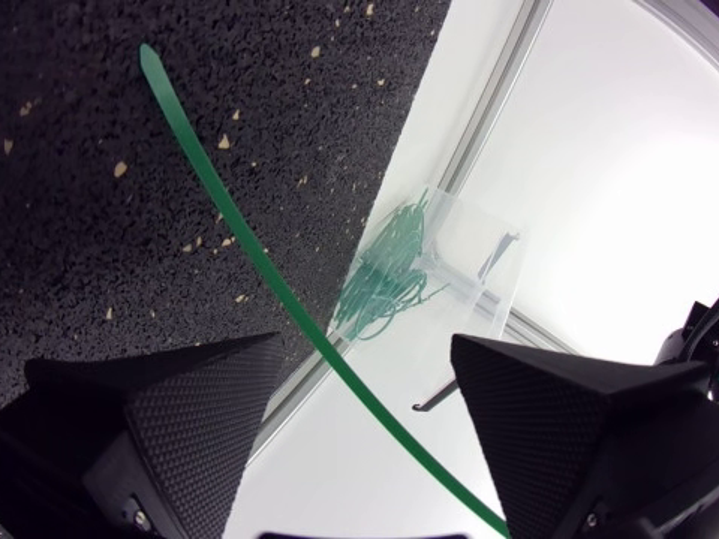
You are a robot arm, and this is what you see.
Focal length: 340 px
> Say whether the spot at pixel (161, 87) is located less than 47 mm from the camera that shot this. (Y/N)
N
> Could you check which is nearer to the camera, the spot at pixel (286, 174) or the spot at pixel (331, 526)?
The spot at pixel (286, 174)
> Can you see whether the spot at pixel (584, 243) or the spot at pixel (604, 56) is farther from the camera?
The spot at pixel (584, 243)
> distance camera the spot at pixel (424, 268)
369 mm
